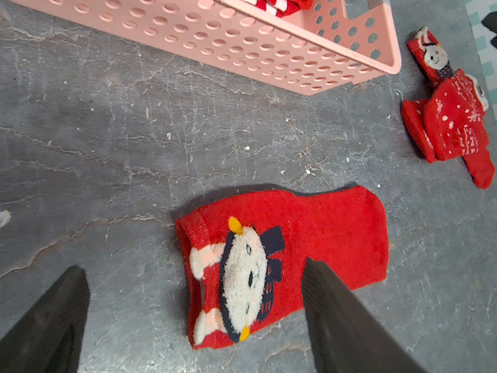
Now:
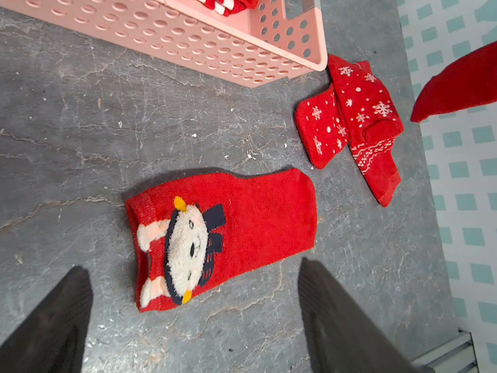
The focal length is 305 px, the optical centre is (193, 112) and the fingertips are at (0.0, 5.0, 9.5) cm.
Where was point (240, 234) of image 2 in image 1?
[301, 261]
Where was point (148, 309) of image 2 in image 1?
[203, 346]
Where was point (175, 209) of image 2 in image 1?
[230, 231]
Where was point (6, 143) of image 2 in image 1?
[53, 156]
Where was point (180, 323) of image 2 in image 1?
[236, 363]
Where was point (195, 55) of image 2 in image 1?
[248, 60]
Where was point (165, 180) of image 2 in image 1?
[217, 198]
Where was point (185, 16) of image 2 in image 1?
[241, 14]
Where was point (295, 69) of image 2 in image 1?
[363, 72]
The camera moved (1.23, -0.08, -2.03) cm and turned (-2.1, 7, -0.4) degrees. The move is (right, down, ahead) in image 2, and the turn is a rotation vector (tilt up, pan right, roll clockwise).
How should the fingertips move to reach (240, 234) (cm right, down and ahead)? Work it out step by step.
Match in image 1: (301, 261)
Lens distortion: small
With the camera's turn undone = (301, 261) rotated by (2.1, -7, 0.4) degrees = (258, 243)
Shift in x = 258 − 240 = 18 px
Pixels from centre = 258 − 193 = 65 px
Depth = (focal length × move right − pixels from centre × move ahead) / shift = (305 × 1.23 − 65 × (-2.03)) / 18 = (375.15 − (-131.95)) / 18 = 507.1 / 18 = 28.2 cm
Right of the camera ≈ 4.4 cm
Down from the camera ≈ 10.6 cm
Offset = (right, down, depth) − fingertips = (4.4, 10.6, 28.2) − (0.0, 5.0, 9.5) = (4.4, 5.6, 18.7) cm
Between the fingers? no
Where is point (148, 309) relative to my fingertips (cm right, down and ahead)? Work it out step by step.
Match in image 1: (203, 346)
Lens distortion: small
With the camera's turn undone = (203, 346) rotated by (2.1, -7, 0.4) degrees = (164, 329)
Shift in y = 329 − 309 = 20 px
Pixels from centre = 329 − 112 = 217 px
Depth = (focal length × move down − pixels from centre × move ahead) / shift = (305 × (-0.08) − 217 × (-2.03)) / 20 = (-24.4 − (-440.51)) / 20 = 416.11 / 20 = 20.8 cm
Right of the camera ≈ -3.0 cm
Down from the camera ≈ 12.5 cm
Offset = (right, down, depth) − fingertips = (-3.0, 12.5, 20.8) − (0.0, 5.0, 9.5) = (-3.0, 7.5, 11.3) cm
Between the fingers? no
